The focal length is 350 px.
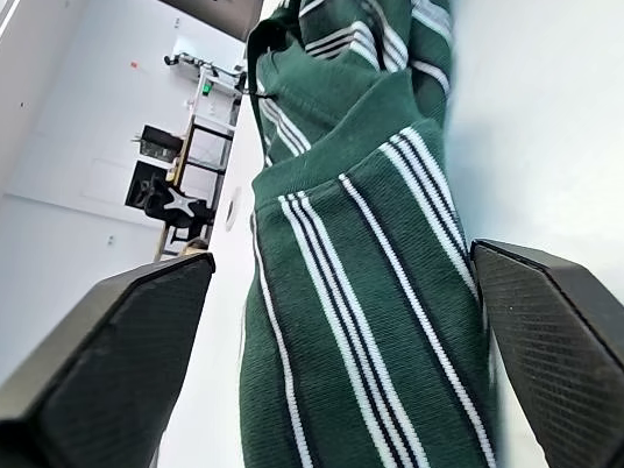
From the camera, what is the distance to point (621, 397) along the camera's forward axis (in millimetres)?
49

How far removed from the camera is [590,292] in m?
0.061

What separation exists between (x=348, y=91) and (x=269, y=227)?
0.228 feet

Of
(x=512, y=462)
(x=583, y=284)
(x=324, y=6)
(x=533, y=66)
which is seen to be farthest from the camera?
(x=324, y=6)

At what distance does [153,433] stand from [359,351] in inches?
2.50

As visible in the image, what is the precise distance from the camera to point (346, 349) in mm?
115

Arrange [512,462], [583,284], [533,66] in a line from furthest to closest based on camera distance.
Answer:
[533,66] → [512,462] → [583,284]

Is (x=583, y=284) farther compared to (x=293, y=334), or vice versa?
(x=293, y=334)

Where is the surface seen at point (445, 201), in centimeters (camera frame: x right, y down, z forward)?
(4.3, -1.0, 11.2)

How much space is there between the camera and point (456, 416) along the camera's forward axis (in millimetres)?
93

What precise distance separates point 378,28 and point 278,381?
159 millimetres

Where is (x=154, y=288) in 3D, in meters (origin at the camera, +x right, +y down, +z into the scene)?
(-0.032, 0.011, 0.072)

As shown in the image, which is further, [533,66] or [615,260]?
[533,66]

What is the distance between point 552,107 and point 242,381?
13.9 centimetres

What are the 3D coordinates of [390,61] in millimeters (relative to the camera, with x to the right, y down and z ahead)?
(35, -77, 158)

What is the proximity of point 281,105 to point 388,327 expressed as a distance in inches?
5.34

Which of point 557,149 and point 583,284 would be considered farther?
point 557,149

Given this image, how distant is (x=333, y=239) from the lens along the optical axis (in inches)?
5.20

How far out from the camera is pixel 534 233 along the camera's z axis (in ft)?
0.325

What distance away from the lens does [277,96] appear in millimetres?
194

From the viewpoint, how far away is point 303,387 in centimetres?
11.7

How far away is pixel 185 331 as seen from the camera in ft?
0.275

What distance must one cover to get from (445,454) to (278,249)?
0.289ft
